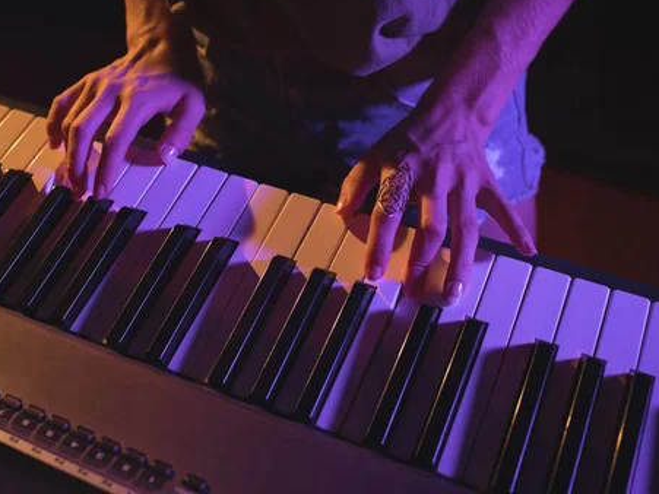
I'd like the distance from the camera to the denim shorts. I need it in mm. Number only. 816
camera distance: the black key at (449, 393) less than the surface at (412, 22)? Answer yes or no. yes
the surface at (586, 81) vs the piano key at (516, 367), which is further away surface at (586, 81)
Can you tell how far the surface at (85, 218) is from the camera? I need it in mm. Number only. 671
